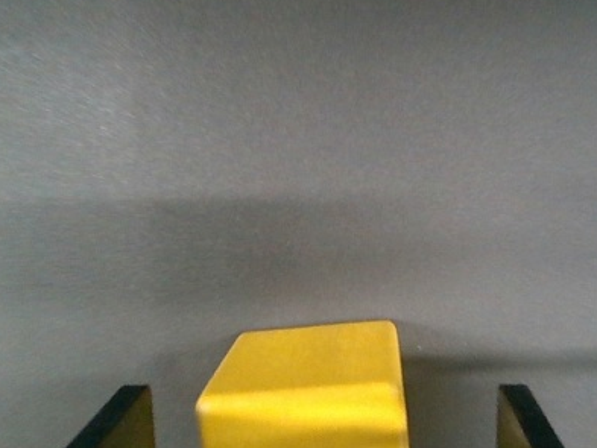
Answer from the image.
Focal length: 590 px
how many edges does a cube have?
A cube has 12 edges.
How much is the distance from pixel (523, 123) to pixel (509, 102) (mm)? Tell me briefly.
Best guess: 8 mm.
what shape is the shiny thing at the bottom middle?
It's boxy, with flat faces and slightly rounded edges.
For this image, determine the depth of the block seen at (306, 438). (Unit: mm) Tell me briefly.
Roughly 136 mm from the viewpoint.
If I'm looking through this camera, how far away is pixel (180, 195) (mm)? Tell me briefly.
The camera is 185 mm from pixel (180, 195).
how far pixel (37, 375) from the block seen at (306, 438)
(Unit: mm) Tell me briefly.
I get 107 mm.
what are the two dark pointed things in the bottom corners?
They look like the tips of the gripper's fingers.
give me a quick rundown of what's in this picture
A glossy yellow block sits on a plain grey surface at the bottom of the view, with a dark gripper tip on either side of it.
